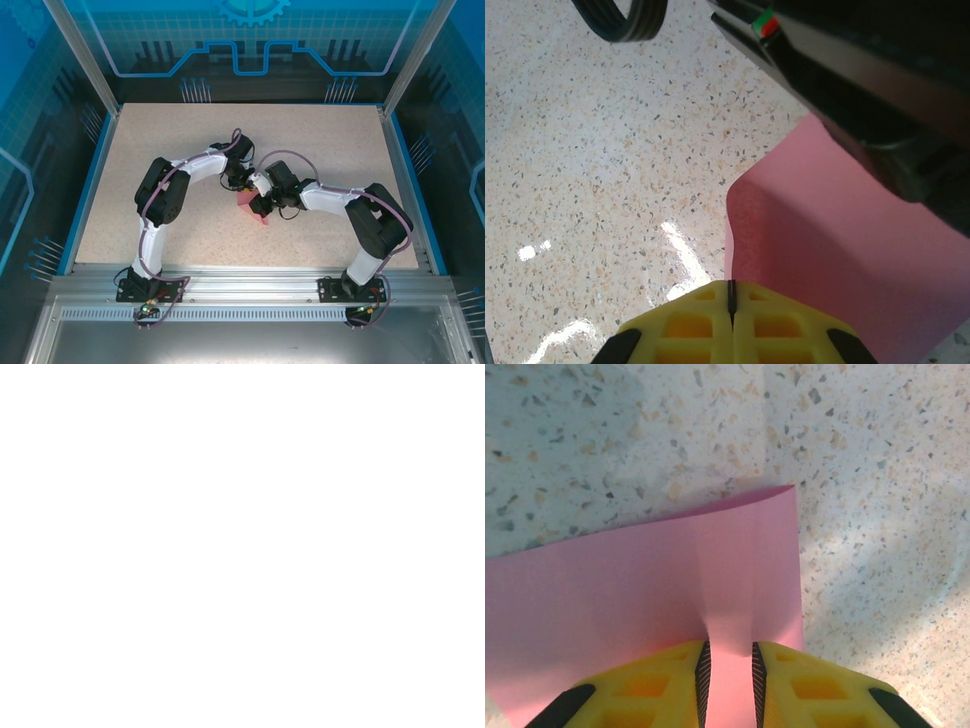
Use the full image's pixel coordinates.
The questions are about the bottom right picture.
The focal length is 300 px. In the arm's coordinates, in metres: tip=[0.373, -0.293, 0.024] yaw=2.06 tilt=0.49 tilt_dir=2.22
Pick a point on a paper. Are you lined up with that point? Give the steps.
Paper: pixel (621, 590)
Where the gripper would land: (719, 637)
Offset right in the picture ≈ -0.028 m
Offset up in the picture ≈ 0.025 m
Picture right, in the arm's axes = (cos(yaw), sin(yaw)) = (cos(2.06), sin(2.06)) = (-0.470, 0.883)
Picture up, in the arm's axes = (-sin(yaw), cos(yaw)) = (-0.883, -0.470)
Move = offset right × picture right + offset up × picture up = -0.028 × (-0.470, 0.883) + 0.025 × (-0.883, -0.470) = (-0.009, -0.036) m
Target = tip + move = (0.373, -0.293) + (-0.009, -0.036) = (0.364, -0.329) m
Distance to move = √((-0.009)² + (-0.036)²) = 0.037 m
Lined up (within 0.02 m)? 0.037 ≥ 0.02, so no
